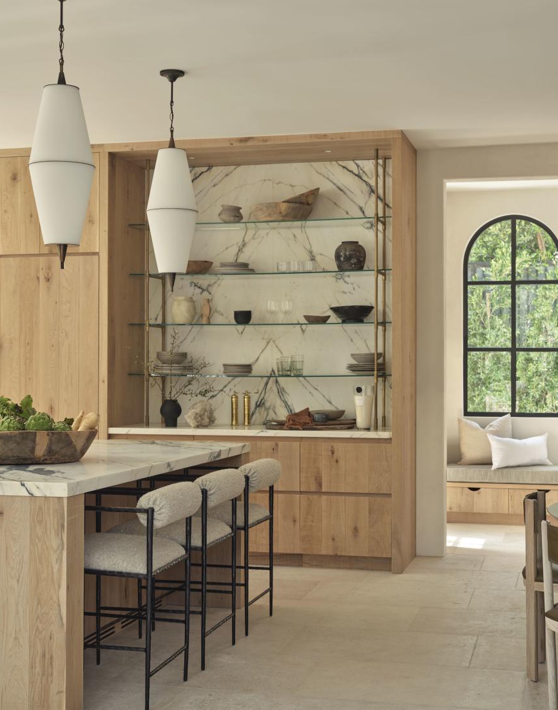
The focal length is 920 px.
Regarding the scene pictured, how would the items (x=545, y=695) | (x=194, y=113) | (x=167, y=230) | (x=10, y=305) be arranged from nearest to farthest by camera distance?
(x=545, y=695), (x=167, y=230), (x=194, y=113), (x=10, y=305)

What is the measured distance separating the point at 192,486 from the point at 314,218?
10.2 feet

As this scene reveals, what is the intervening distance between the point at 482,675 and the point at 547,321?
185 inches

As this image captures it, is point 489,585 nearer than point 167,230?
No

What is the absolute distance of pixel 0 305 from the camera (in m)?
5.93

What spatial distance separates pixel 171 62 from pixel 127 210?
1.99 metres

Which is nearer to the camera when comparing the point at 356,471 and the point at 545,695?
the point at 545,695

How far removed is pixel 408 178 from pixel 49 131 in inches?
111

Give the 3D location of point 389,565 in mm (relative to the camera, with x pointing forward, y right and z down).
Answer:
(5463, 659, 1255)

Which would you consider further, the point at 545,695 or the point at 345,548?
the point at 345,548

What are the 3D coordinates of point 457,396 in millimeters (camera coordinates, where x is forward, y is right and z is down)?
(7763, 1515, 352)

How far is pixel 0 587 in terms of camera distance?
295cm

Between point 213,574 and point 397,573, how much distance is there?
4.26 ft

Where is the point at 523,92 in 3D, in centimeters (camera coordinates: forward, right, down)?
(463, 123, -133)

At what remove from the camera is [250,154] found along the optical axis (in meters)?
5.83

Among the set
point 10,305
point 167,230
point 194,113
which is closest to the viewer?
point 167,230

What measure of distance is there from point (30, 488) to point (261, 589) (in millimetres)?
2349

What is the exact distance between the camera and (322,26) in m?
3.71

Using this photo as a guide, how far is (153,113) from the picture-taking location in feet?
16.5

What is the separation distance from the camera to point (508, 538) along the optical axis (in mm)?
6444

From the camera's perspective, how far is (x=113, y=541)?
3.25 m

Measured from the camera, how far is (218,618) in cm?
427

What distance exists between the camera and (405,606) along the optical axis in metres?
4.59
